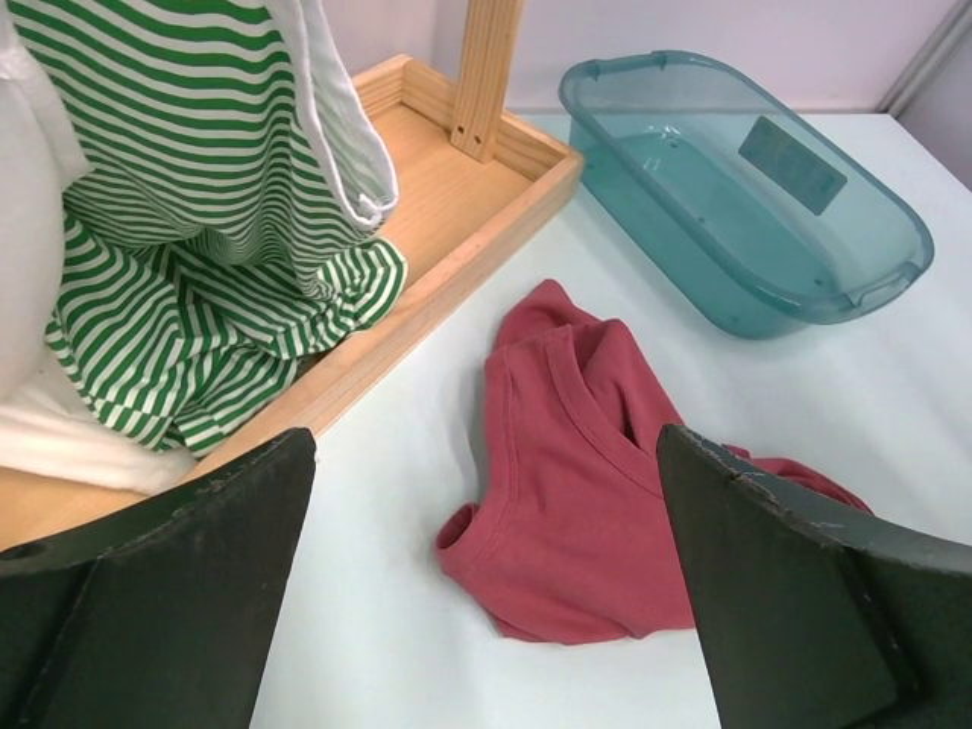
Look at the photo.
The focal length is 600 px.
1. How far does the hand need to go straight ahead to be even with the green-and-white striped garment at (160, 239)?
around 168 millimetres
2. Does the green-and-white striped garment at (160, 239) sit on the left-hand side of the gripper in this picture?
yes
